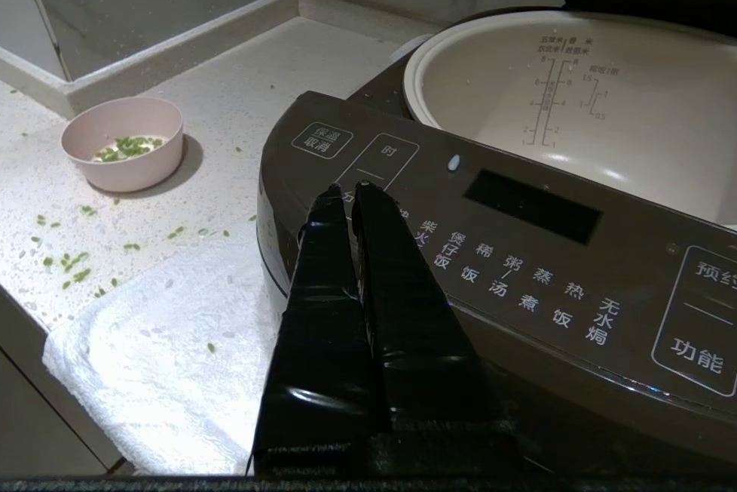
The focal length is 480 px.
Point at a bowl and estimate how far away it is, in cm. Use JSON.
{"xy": [129, 117], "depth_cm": 53.1}
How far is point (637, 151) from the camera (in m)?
0.376
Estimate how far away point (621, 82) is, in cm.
36.4
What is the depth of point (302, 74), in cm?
65.9
